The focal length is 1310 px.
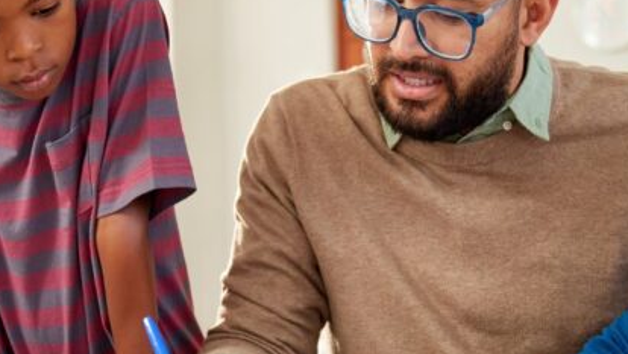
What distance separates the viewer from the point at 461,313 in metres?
1.60

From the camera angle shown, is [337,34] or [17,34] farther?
[337,34]

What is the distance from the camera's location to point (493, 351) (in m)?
1.59

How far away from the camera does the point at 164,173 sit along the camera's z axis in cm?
152

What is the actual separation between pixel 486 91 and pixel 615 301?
294mm

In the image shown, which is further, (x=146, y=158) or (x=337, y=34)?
(x=337, y=34)

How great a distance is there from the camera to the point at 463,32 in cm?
155

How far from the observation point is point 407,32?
5.06 ft

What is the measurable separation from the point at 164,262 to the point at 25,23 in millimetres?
401

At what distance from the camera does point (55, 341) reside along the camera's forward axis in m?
1.60

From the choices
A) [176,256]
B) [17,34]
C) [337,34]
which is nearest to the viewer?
[17,34]

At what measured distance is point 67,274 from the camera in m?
1.57

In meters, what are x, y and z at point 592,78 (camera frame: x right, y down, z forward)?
(0.35, -0.12, 1.68)

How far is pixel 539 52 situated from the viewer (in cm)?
166

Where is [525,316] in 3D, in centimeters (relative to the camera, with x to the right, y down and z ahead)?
(25, 17, 158)

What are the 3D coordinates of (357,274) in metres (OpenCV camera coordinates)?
(0.05, 0.12, 1.64)

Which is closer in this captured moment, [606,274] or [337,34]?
[606,274]

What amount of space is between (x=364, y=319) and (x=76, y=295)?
0.36 metres

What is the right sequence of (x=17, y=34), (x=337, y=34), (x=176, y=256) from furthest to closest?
(x=337, y=34) → (x=176, y=256) → (x=17, y=34)

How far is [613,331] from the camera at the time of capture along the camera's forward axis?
1.41 metres

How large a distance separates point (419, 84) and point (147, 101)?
0.32m

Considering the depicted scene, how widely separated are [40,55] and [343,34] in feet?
14.9

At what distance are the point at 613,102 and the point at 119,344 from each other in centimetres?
67
